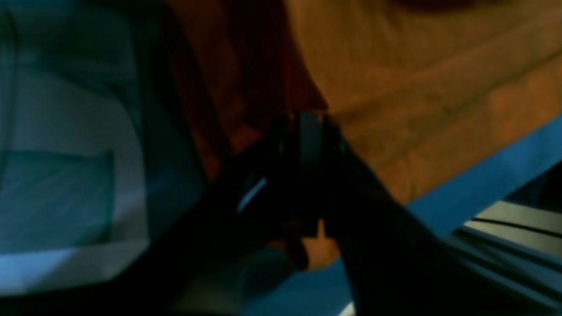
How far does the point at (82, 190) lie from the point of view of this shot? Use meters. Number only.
0.119
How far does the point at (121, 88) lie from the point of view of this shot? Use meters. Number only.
0.119
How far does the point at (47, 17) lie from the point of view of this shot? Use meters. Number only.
0.110
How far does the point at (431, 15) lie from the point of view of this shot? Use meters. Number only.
0.162
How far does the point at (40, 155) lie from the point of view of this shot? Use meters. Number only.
0.113
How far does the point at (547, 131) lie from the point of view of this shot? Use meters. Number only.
0.211
